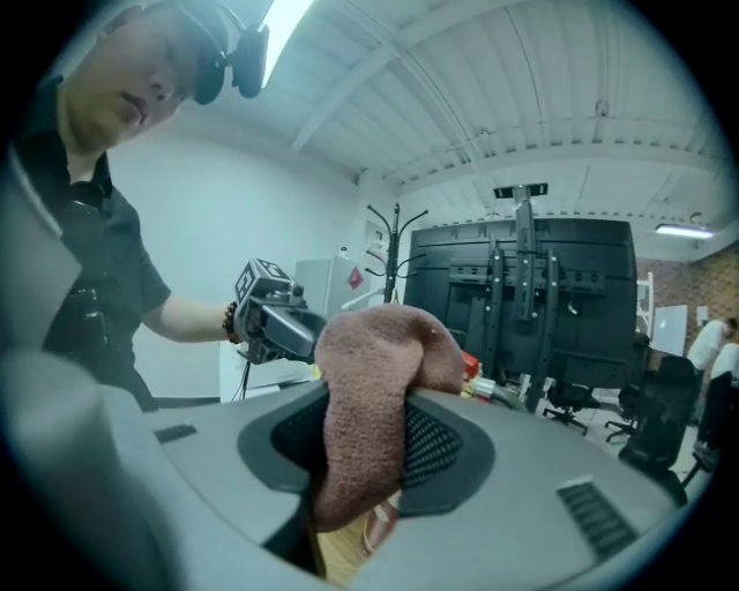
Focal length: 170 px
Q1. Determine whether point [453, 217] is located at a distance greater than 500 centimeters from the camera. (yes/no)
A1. No.

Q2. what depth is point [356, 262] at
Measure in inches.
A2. 58.7 inches.

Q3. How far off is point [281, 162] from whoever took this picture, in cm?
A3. 144.2 centimeters.

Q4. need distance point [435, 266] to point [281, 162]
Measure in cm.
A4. 183.3 centimeters.

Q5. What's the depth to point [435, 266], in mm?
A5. 932 millimeters.

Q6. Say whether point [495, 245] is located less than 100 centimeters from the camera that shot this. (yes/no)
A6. Yes.

